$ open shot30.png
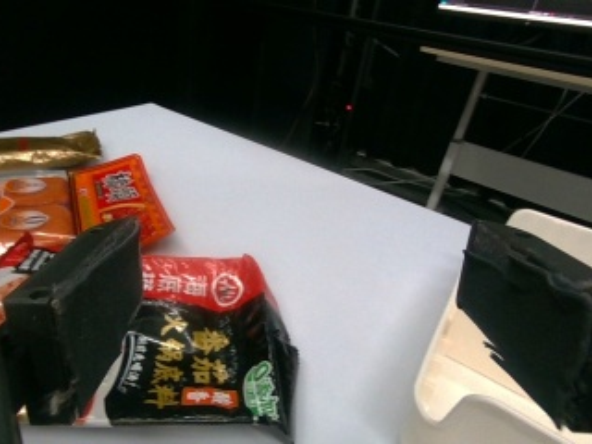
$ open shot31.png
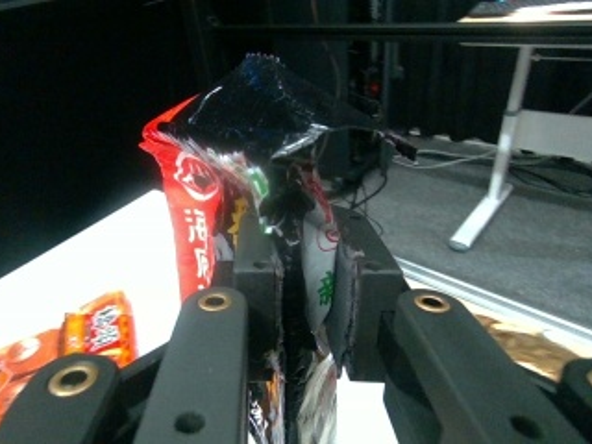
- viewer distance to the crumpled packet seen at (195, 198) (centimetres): 15.9
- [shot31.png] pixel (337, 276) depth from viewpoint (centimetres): 8.7
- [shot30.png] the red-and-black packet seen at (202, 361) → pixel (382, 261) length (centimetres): 22.5
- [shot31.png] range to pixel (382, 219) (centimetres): 171.8
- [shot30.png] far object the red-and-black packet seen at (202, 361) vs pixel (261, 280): pixel (261, 280)
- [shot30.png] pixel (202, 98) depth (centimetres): 164.9
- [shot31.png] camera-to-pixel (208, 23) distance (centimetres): 142.2
